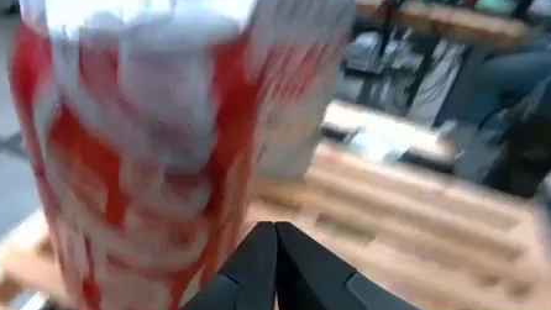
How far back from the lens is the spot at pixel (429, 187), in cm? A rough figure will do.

approximately 27 centimetres

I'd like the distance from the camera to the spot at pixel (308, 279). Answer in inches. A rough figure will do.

approximately 3 inches

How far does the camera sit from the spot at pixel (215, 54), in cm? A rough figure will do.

approximately 9 centimetres

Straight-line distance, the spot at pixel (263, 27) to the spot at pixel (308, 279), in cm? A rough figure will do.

approximately 15 centimetres

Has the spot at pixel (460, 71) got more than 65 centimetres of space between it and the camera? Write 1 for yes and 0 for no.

1

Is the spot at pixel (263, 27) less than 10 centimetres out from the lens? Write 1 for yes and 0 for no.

0

